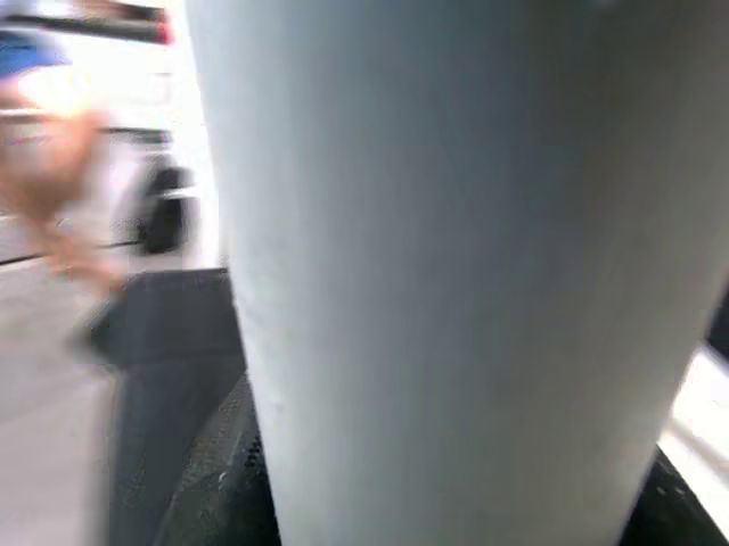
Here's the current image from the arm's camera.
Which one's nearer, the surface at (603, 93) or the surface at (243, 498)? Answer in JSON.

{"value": "surface at (603, 93)"}

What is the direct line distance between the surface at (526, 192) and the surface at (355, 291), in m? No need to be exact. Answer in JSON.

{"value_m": 0.02}

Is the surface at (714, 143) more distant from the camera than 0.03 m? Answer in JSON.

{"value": true}

